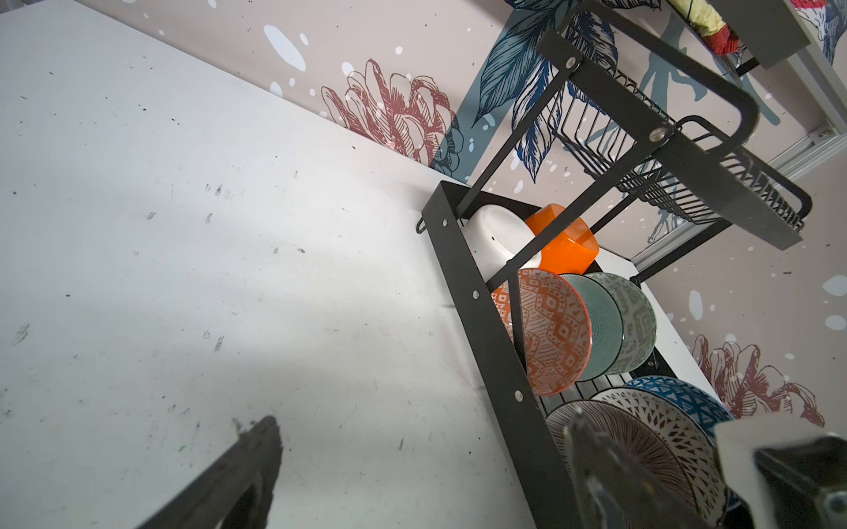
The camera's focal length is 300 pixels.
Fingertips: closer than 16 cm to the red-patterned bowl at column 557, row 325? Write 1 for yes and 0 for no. 0
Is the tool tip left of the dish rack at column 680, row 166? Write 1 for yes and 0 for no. 1
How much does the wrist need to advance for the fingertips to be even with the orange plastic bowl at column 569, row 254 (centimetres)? ~28.5 cm
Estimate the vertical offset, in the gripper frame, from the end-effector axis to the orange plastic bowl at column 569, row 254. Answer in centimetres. 8.2 cm down
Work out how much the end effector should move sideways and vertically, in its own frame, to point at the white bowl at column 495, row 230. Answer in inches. 3.7 in right and 1.9 in down
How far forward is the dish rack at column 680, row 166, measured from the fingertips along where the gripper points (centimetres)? ~11.8 cm
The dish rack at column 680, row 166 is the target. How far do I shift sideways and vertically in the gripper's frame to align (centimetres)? 15.6 cm right and 5.4 cm up
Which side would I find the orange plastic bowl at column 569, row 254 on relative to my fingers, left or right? right
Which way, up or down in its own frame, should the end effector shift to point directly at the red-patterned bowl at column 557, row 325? down
